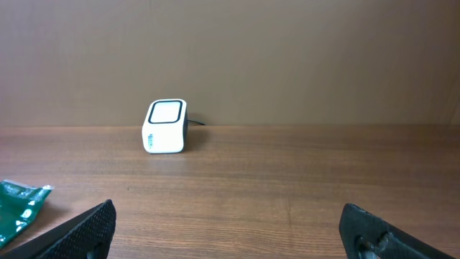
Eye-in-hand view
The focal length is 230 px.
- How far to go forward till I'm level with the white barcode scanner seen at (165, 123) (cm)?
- 39.8cm from the fingertips.
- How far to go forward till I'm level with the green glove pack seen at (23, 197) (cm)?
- 20.3cm from the fingertips.
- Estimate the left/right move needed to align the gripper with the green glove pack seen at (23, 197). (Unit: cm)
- For the green glove pack seen at (23, 197): 31.4cm to the left.
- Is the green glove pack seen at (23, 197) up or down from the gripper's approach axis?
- To aim directly at the green glove pack seen at (23, 197), the end effector must shift, in its own frame, down.
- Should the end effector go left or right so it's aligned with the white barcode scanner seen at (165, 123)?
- Confirmed: left.
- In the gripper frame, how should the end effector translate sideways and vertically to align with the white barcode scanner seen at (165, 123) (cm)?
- Aligning the claw with the white barcode scanner seen at (165, 123) in the end effector's frame takes 13.9cm to the left and 13.1cm down.
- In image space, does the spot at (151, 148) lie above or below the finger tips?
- In the photo, the spot at (151, 148) is above the finger tips.
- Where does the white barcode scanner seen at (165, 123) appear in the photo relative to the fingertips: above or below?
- In the photo, the white barcode scanner seen at (165, 123) is above the fingertips.
